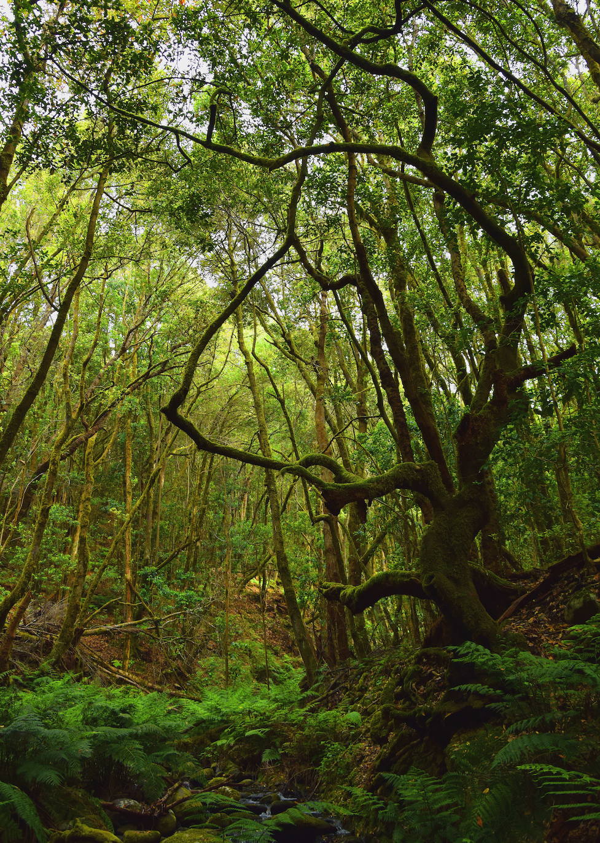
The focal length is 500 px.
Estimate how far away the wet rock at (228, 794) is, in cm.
662.1
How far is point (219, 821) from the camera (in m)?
5.496
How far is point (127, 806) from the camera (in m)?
5.414
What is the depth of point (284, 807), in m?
6.340
